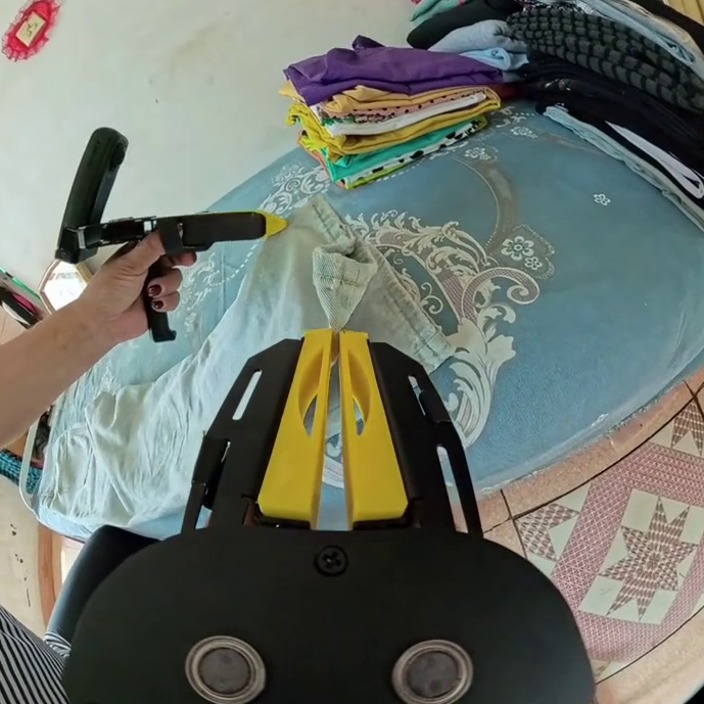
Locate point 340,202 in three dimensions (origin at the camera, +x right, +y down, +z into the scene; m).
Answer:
(-0.022, -0.328, 0.577)

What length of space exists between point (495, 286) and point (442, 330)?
0.09 meters

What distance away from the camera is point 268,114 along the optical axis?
2.536ft

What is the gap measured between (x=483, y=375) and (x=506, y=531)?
73.3 cm

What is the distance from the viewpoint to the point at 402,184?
519 mm

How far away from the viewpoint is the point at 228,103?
27.36 inches

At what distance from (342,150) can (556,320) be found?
448 mm

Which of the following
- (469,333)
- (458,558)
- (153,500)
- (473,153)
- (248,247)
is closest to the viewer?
(458,558)

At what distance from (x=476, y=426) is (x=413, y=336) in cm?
12.9

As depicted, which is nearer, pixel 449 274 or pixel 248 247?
pixel 449 274

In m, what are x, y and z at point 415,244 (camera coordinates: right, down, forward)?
(0.104, -0.172, 0.436)

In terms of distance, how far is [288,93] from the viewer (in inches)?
19.73

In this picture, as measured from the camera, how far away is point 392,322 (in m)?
0.36

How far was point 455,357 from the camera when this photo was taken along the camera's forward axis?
12.87 inches

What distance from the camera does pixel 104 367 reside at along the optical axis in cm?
81.9

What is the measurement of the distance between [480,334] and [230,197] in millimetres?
1011

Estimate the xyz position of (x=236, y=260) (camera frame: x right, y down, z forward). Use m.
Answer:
(-0.294, -0.234, 0.667)

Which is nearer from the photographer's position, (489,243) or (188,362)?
(489,243)

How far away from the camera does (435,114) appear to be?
1.408 ft

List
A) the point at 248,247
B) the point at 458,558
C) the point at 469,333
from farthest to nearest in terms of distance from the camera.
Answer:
the point at 248,247 → the point at 469,333 → the point at 458,558

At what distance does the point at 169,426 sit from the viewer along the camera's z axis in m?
0.46

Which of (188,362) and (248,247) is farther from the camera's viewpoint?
(248,247)

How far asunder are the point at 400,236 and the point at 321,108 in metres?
0.29
